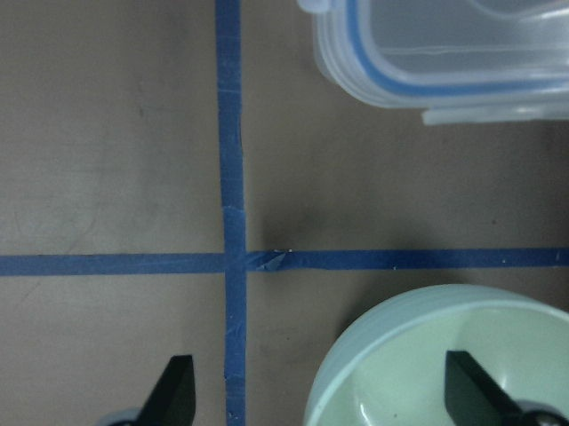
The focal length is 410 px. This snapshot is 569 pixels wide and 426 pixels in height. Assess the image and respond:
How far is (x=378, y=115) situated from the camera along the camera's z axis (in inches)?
7.10

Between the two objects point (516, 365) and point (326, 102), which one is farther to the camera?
point (516, 365)

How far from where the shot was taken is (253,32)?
168 mm

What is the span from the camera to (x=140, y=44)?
0.545 ft

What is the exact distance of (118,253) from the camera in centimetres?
18.8

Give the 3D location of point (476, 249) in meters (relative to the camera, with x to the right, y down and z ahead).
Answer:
(0.092, 0.018, 0.200)

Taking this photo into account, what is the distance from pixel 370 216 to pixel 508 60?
0.089 metres

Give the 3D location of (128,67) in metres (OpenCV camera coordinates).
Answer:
(-0.064, -0.059, 0.168)

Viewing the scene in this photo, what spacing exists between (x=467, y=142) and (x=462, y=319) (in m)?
0.085

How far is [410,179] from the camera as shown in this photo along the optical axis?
18.9cm

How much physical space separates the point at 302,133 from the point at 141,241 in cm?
8.7

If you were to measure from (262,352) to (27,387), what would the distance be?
4.62 inches

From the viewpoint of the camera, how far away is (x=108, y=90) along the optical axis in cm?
17.0

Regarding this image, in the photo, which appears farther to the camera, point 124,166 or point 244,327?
point 244,327

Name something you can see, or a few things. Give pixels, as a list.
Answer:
- clear lidded container (444,53)

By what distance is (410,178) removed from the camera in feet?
0.618

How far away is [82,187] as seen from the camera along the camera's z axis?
0.588 ft
